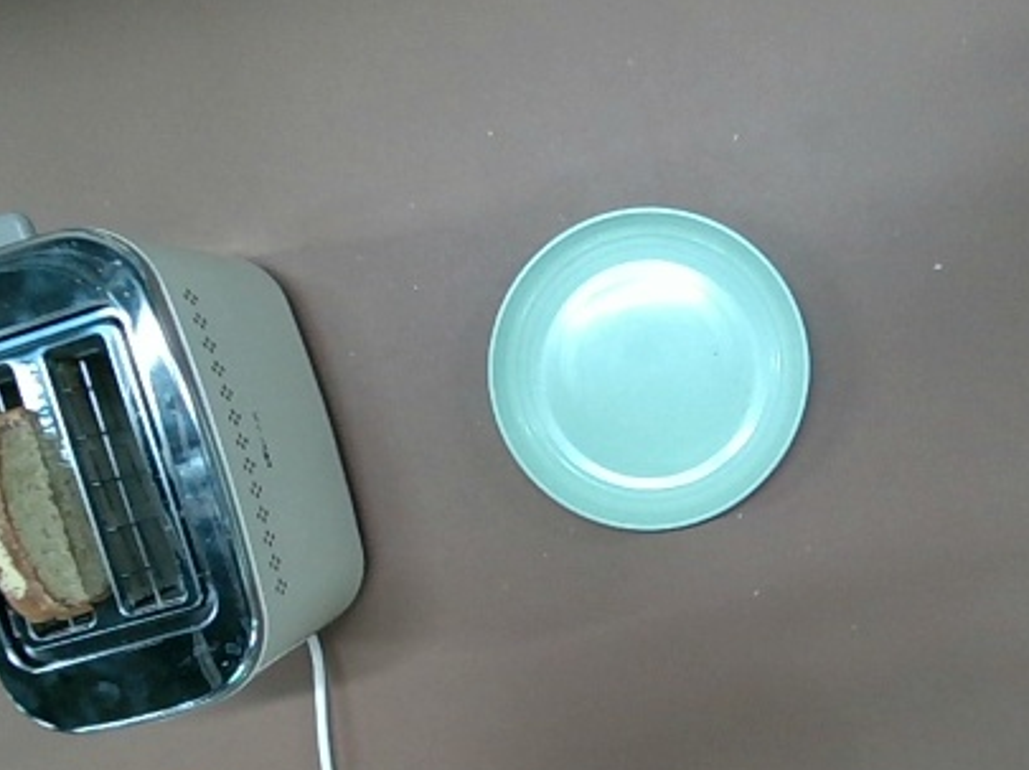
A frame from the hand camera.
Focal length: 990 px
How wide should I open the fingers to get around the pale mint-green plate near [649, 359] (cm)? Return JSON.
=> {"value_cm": 19.7}
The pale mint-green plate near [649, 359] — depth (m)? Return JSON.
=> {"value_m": 0.624}
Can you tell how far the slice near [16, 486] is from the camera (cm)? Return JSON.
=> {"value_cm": 46.0}
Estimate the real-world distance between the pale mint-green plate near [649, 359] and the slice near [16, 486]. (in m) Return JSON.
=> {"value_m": 0.358}
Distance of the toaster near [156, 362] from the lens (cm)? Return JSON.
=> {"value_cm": 47.9}
